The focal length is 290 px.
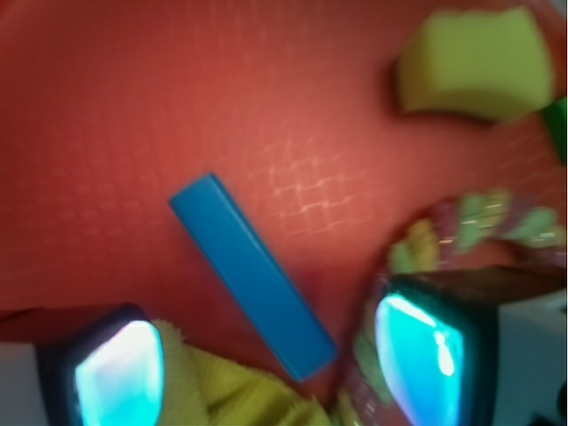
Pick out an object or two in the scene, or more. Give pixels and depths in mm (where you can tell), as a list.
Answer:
- rope [461,231]
- cloth [240,390]
- blue block [253,276]: 96 mm

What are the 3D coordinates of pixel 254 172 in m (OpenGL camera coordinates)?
(-0.006, 0.016, -0.107)

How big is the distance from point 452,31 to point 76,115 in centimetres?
13.1

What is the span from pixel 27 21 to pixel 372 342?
0.183m

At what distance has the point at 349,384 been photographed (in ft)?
0.336

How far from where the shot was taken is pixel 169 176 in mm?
105

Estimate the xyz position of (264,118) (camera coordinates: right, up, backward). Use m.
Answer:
(-0.002, 0.036, -0.108)

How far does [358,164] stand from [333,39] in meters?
0.050

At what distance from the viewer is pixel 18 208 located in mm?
101

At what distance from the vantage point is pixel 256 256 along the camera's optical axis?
96 millimetres

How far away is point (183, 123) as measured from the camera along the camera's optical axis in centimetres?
10.6

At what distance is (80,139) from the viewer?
104 millimetres

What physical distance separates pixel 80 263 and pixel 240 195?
0.205 feet

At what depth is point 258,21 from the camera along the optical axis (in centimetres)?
11.0

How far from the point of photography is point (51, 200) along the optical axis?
0.336ft
